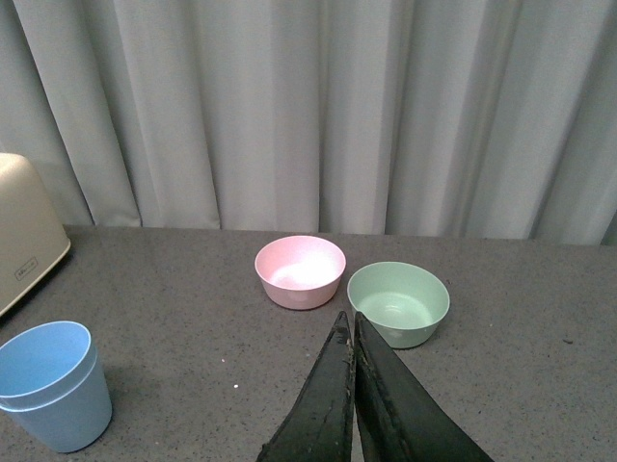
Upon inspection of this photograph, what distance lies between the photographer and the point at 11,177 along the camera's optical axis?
1.573ft

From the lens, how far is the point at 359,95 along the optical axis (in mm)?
536

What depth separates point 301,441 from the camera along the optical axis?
60 mm

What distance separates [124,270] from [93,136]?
0.205 meters

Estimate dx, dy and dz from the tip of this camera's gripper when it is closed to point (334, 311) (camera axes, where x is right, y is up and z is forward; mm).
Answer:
(24, -74, 388)

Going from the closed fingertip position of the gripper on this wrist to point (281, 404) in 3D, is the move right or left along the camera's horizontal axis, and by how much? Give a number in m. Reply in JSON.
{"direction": "left", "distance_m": 0.035}

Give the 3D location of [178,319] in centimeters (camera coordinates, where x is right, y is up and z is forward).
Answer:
(-16.4, -10.5, 48.1)

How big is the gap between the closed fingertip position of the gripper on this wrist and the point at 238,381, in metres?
0.339

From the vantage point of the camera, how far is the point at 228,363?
422mm

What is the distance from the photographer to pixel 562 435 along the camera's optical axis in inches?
13.82

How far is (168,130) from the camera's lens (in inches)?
21.76

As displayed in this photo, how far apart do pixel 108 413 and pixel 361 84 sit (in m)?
0.487

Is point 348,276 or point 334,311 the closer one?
point 334,311

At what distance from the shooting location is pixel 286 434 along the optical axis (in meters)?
0.061

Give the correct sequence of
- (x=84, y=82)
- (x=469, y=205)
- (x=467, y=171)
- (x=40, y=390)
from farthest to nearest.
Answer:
(x=469, y=205) > (x=467, y=171) > (x=84, y=82) > (x=40, y=390)

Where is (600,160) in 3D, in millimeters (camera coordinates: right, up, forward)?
(446, 116, 583)

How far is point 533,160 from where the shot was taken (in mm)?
581

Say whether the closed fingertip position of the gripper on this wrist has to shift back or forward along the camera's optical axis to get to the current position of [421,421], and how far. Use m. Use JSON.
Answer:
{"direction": "back", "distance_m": 0.036}

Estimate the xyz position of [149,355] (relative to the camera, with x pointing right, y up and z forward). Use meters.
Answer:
(-0.180, -0.136, 0.433)

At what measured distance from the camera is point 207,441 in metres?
0.347

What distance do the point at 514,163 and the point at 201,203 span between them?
506mm

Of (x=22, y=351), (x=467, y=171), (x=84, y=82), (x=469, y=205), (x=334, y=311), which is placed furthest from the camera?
(x=469, y=205)

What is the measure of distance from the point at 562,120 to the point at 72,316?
0.718 meters

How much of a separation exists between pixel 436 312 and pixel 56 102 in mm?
575

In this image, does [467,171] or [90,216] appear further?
[90,216]

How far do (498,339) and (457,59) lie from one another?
366 millimetres

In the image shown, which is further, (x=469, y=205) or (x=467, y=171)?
(x=469, y=205)
